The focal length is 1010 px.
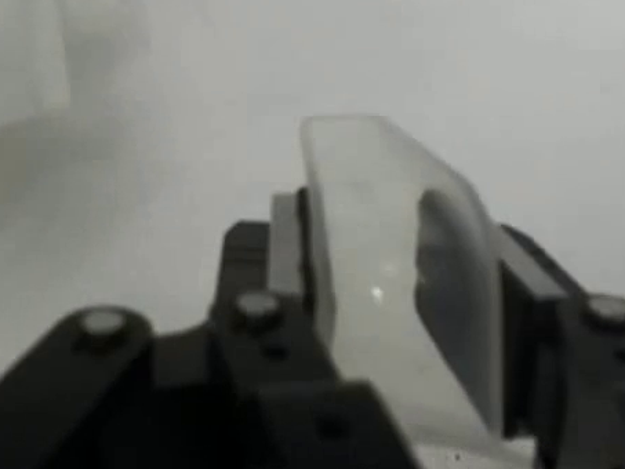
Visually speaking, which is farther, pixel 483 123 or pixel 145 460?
pixel 483 123

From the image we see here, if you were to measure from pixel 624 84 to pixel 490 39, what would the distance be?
0.042 metres

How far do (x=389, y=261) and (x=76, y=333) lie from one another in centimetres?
5.6

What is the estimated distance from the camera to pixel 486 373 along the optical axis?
0.158m

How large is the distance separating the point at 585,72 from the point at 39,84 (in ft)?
0.557

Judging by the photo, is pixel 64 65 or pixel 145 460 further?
pixel 64 65

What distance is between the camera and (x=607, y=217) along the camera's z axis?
12.83 inches

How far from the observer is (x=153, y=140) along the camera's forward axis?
0.323 meters

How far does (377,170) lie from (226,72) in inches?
6.10

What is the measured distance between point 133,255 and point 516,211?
123 millimetres

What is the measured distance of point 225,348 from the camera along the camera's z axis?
0.121m

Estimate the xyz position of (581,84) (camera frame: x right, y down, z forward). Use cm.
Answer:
(8.0, -4.6, 31.7)

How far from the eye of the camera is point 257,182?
1.069 ft

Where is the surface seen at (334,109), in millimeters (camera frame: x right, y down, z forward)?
(7, -40, 320)

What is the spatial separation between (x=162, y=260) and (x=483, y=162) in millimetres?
107

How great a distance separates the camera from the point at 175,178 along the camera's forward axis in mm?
326

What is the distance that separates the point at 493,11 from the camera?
0.313 meters

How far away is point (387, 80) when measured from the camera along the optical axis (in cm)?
31.8

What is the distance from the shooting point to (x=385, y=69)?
31.7 centimetres

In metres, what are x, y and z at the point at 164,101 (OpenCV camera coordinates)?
(-0.047, -0.043, 0.320)
